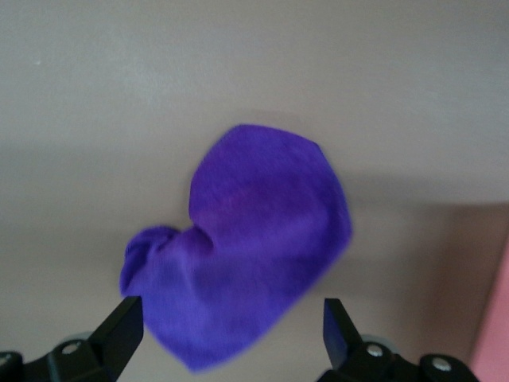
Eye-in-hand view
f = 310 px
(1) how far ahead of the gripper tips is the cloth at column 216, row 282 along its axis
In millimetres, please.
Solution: 78
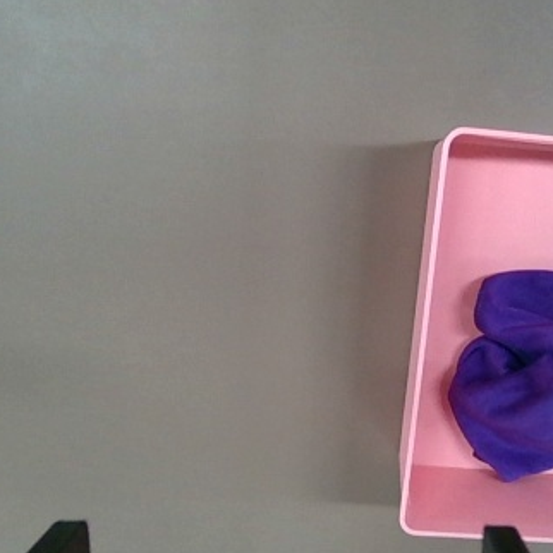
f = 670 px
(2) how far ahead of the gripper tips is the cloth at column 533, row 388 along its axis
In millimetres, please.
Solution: 390
